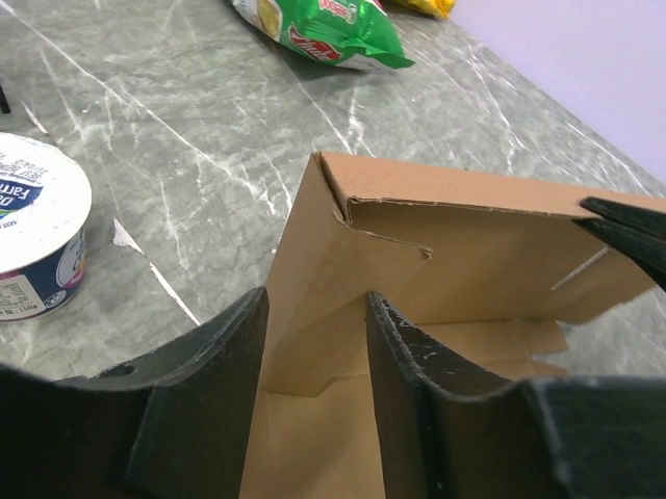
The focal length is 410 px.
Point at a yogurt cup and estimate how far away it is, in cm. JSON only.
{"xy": [45, 186], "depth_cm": 16.8}
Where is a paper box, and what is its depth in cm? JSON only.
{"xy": [480, 255], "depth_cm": 19.2}
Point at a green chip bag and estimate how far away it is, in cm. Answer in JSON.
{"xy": [348, 33], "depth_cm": 35.7}
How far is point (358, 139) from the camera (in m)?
0.370
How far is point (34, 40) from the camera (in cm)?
30.6
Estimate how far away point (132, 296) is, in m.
0.220
